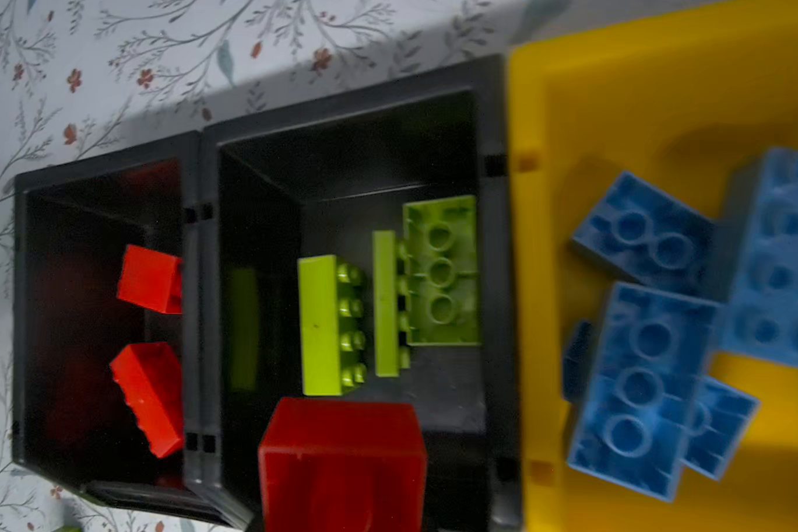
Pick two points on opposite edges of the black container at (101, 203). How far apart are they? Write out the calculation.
Actual size ≈ 18.3 cm
Opposite edges: (97, 156), (118, 506)
Apparent size = √((118 - 97)² + (506 - 156)²) = 351 px
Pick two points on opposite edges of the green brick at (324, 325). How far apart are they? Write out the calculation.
Actual size ≈ 3.0 cm
Opposite edges: (300, 326), (358, 324)
Apparent size = √((358 - 300)² + (326 - 324)²) = 58 px
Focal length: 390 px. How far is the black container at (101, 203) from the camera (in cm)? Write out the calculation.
Distance = focal length · actual size / apparent size = 390 · 18.3 / 351 = 20.3 cm
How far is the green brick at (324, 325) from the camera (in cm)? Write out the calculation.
Distance = focal length · actual size / apparent size = 390 · 3.0 / 58 = 20.2 cm
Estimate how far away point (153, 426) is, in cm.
22.5
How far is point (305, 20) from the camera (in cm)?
24.2
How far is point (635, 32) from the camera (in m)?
0.114
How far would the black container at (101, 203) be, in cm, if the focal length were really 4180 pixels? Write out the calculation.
Distance = focal length · actual size / apparent size = 4180 · 18.3 / 351 = 217.9 cm
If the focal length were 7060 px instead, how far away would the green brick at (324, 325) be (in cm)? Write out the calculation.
Distance = focal length · actual size / apparent size = 7060 · 3.0 / 58 = 365.2 cm
